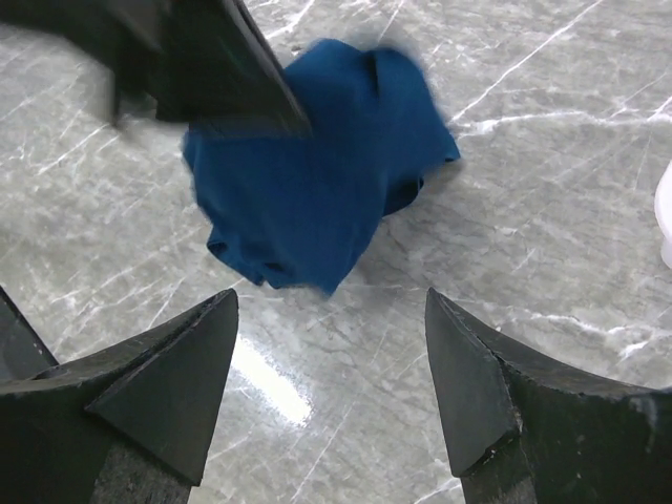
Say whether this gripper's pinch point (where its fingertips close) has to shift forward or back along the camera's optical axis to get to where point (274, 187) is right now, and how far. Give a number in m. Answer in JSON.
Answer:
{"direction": "forward", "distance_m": 0.106}

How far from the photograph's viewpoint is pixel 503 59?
0.394 m

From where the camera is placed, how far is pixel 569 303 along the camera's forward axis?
31.3cm

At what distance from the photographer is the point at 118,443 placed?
7.2cm

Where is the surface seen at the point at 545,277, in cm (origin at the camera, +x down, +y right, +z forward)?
(2.2, 15.8, 32.3)

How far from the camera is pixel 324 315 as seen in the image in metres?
0.358

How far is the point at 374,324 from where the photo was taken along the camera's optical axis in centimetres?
34.5

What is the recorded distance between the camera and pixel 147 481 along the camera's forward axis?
83mm

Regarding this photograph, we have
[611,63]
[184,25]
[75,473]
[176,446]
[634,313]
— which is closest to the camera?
[75,473]

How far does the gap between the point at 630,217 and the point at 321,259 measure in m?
0.245

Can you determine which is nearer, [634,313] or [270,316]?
[634,313]

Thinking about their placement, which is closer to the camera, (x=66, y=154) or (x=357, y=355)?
(x=357, y=355)

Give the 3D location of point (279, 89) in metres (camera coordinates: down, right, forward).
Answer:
(-0.082, -0.033, 0.211)

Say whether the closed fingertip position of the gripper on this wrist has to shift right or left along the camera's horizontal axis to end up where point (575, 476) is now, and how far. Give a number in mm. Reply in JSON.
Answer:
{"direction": "right", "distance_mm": 37}

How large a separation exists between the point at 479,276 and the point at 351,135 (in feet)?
0.548

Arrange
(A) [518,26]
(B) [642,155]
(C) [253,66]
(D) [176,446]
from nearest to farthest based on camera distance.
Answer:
(D) [176,446] → (C) [253,66] → (B) [642,155] → (A) [518,26]

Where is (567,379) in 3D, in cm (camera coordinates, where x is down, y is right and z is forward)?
(2.3, 3.9, 7.2)

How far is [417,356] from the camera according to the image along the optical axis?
328 mm

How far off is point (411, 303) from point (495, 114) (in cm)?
19.2

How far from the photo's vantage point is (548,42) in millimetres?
388

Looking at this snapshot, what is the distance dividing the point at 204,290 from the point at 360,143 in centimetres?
23.3

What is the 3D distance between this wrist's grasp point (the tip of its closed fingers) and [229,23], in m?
0.123

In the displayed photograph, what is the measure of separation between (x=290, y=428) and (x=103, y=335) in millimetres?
219

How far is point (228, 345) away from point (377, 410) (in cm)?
22.0

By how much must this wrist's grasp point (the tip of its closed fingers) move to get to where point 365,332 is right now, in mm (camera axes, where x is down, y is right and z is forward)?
(50, 23, 195)

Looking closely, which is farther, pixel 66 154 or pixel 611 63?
pixel 66 154

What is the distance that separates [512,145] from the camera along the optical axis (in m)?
0.364
